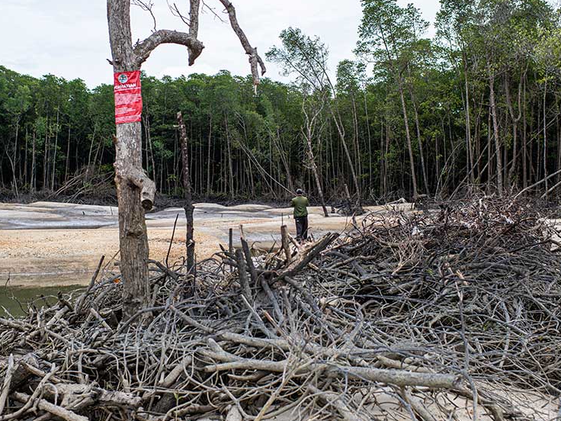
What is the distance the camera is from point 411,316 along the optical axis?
4.31 meters

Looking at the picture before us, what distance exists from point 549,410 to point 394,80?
29388 millimetres

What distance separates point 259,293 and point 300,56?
27.2m

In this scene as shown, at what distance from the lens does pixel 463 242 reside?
555cm

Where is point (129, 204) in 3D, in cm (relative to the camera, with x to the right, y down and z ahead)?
(-120, -5, 416)

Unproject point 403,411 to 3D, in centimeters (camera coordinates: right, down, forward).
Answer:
(76, 124, 331)

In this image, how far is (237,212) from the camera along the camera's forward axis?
2960 centimetres

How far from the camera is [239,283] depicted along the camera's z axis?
449 centimetres

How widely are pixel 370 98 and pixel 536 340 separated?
36.5 m

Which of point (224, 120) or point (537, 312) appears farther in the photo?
point (224, 120)

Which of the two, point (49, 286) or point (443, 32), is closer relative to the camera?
point (49, 286)

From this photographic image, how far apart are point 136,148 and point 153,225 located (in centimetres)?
1679

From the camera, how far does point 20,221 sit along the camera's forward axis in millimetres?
20892

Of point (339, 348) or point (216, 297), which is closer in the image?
point (339, 348)

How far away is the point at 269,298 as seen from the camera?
4182 millimetres

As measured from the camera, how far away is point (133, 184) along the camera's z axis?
4.09 m

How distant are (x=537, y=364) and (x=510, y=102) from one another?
26.0 metres

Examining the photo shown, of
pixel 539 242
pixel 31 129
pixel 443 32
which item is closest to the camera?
pixel 539 242

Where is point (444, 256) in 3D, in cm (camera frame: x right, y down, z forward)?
(158, 44, 514)

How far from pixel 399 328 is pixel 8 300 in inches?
287

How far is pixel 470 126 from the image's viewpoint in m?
32.4

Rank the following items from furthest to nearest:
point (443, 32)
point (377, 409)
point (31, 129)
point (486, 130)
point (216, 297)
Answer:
point (31, 129), point (486, 130), point (443, 32), point (216, 297), point (377, 409)

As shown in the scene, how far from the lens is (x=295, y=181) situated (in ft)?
154
